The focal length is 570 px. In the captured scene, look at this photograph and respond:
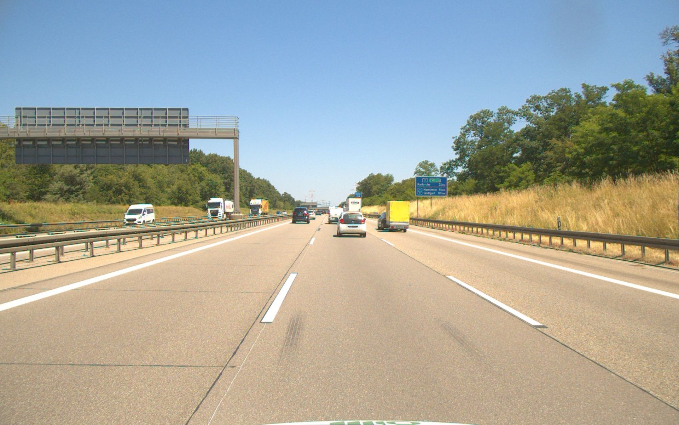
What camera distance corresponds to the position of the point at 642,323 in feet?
25.8

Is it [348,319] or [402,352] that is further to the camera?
[348,319]

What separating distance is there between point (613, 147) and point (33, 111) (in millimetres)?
46141

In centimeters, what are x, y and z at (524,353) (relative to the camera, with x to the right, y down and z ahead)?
(190, 145, 603)

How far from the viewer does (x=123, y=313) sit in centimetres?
790

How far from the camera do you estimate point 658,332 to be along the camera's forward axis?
22.9ft

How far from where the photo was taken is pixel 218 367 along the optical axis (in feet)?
18.2

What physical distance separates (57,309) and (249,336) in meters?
3.45

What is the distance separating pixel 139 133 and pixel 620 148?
125 ft

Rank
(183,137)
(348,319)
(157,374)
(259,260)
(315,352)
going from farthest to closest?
(183,137), (259,260), (348,319), (315,352), (157,374)

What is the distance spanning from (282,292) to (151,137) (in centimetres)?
4123

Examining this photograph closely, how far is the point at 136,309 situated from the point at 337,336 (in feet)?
10.9

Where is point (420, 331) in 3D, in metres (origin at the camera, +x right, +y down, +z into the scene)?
(0.96, 1.48, 7.25)

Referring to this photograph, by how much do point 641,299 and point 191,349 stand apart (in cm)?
801

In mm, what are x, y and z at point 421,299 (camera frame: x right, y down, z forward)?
(1304, 1456, 9715)

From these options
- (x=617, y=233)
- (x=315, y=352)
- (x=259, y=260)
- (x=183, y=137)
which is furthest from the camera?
(x=183, y=137)

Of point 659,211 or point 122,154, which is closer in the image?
point 659,211

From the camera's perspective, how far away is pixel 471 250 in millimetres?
22185

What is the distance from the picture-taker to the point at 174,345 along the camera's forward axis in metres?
6.19

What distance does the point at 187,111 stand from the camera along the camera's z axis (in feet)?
160

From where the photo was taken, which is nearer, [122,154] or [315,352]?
[315,352]

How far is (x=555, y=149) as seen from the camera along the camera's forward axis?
74669mm

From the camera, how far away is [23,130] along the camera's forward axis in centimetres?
4813
